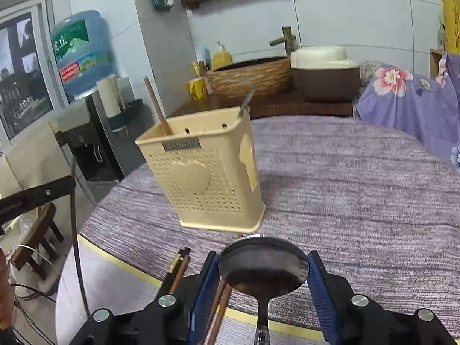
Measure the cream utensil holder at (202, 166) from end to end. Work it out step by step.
Real size ≈ 16.6 cm
Endpoints: (190, 114), (209, 229)
Apparent size = sqrt((209 - 190)^2 + (229 - 114)^2) = 117 px
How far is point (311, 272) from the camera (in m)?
0.108
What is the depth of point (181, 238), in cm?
32.8
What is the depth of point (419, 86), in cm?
55.7
